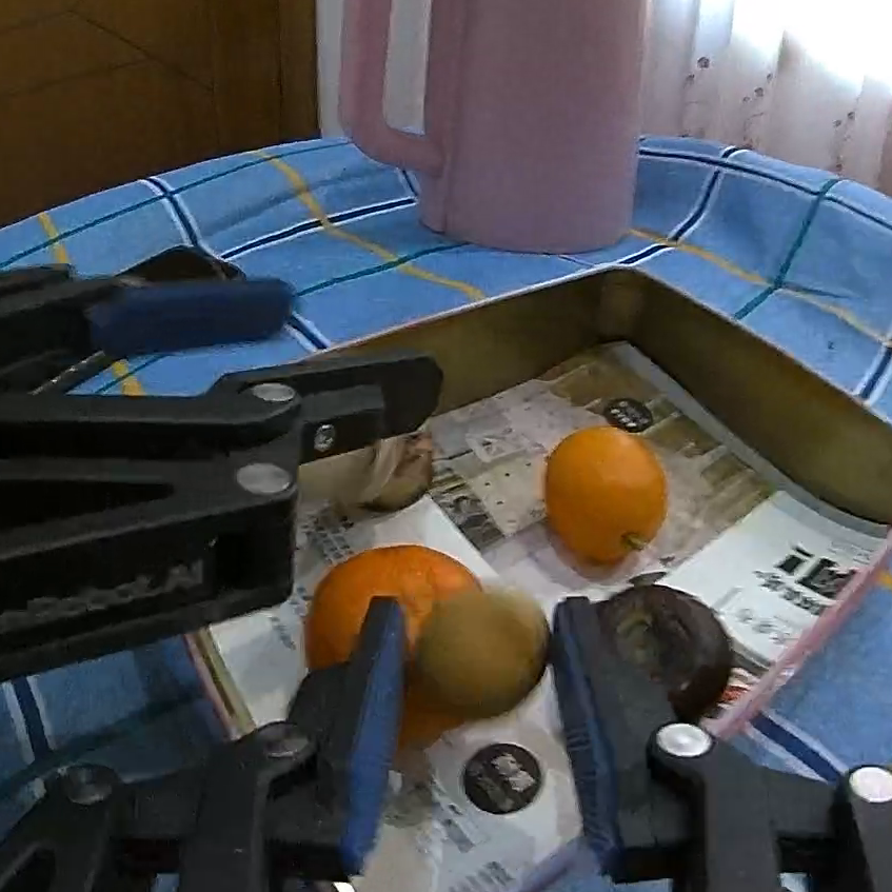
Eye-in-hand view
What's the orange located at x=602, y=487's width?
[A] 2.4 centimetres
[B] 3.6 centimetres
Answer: [B] 3.6 centimetres
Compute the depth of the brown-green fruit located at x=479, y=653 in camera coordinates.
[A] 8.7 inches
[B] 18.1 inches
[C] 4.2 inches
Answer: [C] 4.2 inches
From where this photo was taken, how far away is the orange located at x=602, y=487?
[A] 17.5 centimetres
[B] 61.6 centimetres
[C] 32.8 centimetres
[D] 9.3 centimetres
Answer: [A] 17.5 centimetres
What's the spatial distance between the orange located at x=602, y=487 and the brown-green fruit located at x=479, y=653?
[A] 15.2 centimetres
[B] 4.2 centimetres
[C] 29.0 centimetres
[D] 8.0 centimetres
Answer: [D] 8.0 centimetres
